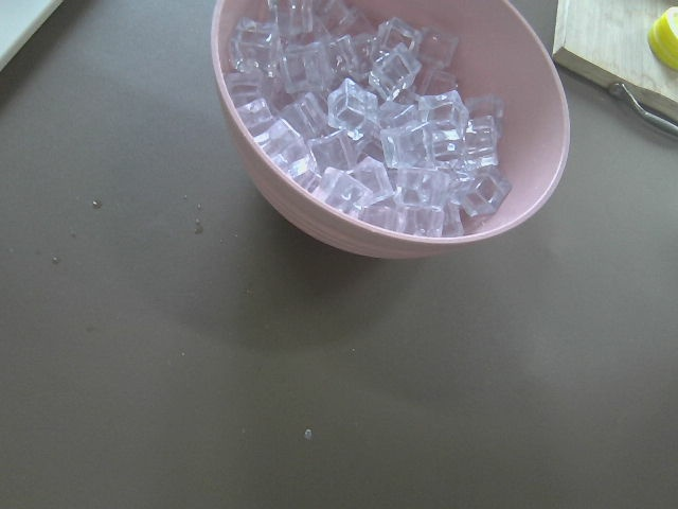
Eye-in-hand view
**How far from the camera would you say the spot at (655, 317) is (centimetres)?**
37.0 cm.

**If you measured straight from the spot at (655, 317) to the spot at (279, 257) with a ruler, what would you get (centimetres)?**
I'd say 28.9 cm.

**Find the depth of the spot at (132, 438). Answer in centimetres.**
Close to 24.3 cm.

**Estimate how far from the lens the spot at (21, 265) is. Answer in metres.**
0.248 m or so.

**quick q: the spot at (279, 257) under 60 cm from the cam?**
Yes

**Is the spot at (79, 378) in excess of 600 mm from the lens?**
No

